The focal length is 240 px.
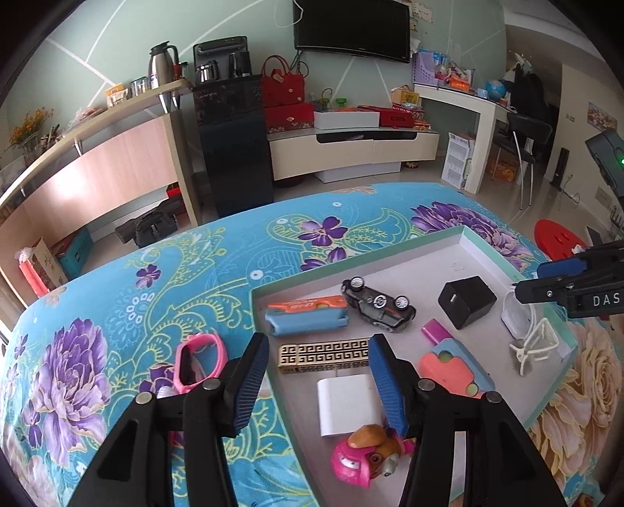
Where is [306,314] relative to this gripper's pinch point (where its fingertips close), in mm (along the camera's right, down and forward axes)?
(-8, -3, 63)

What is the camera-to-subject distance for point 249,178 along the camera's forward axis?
111.0 centimetres

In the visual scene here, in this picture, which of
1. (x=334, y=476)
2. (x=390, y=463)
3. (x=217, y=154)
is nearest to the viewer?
(x=390, y=463)

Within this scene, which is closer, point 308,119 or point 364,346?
point 364,346

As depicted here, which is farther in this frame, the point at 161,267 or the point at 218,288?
the point at 161,267

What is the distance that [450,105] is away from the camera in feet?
5.209

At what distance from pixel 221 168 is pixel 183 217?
0.379 m

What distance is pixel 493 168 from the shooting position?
5.600 feet

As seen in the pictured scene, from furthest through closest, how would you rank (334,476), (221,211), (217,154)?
1. (221,211)
2. (217,154)
3. (334,476)

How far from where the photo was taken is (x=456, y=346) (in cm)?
16.1

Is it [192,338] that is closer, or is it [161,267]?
[192,338]

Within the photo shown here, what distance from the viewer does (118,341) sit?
0.196 metres

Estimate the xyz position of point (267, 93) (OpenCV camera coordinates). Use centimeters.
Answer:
(-27.1, -100.2, 101.8)

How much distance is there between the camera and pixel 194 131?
103.9 centimetres

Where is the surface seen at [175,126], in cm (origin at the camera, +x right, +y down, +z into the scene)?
(-54.2, -57.2, 66.9)

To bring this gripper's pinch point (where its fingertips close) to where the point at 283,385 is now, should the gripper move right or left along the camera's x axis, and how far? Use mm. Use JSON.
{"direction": "left", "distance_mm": 26}

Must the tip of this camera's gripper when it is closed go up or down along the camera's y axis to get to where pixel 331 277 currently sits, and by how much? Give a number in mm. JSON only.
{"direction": "up", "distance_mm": 33}

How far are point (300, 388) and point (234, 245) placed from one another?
0.201 meters

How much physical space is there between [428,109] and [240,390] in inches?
91.08

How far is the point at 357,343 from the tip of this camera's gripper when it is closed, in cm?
6.8

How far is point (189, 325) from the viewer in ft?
0.720

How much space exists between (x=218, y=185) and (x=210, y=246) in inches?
36.72

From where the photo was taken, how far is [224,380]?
7.9cm

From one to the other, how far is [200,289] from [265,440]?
0.175m

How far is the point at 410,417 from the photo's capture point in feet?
0.208

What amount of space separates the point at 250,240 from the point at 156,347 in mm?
178

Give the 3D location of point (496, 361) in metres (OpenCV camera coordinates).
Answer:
(0.173, 0.083, 0.171)
